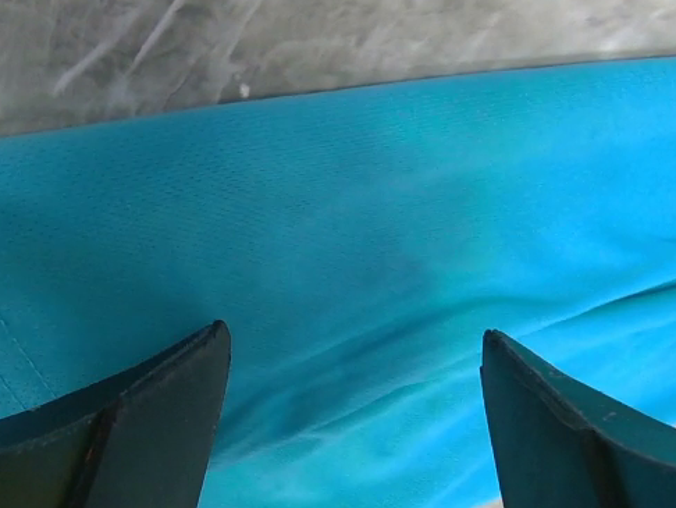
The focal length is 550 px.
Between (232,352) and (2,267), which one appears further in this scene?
(232,352)

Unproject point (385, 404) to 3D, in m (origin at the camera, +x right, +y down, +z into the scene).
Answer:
(0.018, 0.055, 0.196)

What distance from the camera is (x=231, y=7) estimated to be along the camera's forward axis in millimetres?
121

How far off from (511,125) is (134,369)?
0.120m

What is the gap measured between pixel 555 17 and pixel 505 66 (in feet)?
0.064

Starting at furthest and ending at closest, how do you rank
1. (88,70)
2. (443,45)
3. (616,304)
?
(616,304) > (443,45) > (88,70)

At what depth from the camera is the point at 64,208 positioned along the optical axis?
123 millimetres

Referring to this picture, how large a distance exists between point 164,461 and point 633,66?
175 millimetres

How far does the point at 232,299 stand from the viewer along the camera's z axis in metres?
0.151

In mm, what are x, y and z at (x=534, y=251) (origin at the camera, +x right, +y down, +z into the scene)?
(69, -1, 186)

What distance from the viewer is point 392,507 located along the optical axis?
0.230 m

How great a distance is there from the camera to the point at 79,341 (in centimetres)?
13.8

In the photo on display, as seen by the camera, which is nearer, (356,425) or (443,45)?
(443,45)

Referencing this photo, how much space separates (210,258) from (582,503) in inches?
4.03

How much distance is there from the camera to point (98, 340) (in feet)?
0.460

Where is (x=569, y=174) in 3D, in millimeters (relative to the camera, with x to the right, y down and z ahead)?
(76, -26, 176)

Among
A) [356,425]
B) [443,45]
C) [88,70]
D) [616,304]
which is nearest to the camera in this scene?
[88,70]

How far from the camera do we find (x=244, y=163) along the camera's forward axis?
5.27 inches

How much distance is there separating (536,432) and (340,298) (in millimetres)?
80

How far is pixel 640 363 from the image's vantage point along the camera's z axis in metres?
0.265

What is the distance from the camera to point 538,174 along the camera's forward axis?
0.559 feet

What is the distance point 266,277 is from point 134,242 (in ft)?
0.117

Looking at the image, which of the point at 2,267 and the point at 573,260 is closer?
the point at 2,267
